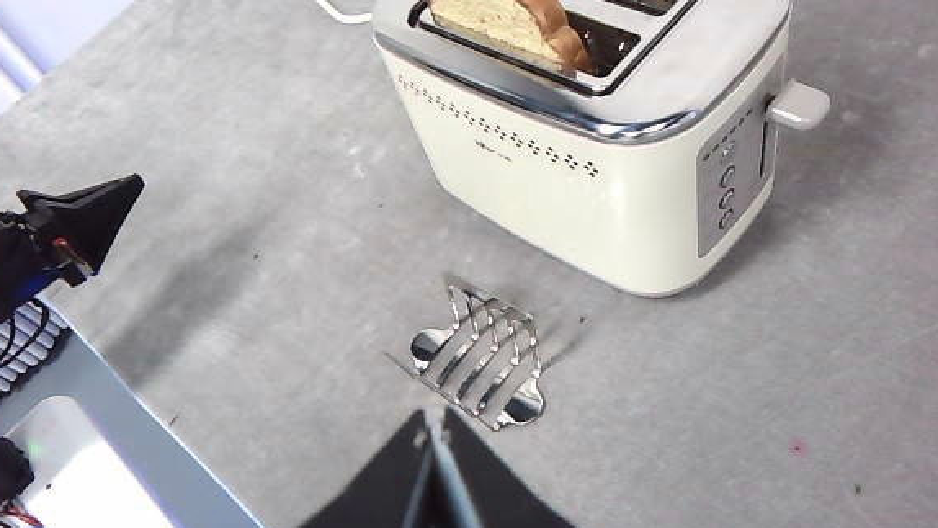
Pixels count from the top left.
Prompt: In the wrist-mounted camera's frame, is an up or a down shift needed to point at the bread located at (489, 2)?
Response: Up

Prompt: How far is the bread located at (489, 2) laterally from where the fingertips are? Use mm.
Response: 30 mm to the right

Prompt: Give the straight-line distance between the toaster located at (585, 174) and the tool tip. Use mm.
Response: 321 mm

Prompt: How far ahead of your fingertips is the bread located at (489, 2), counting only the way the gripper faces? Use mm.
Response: 335 mm

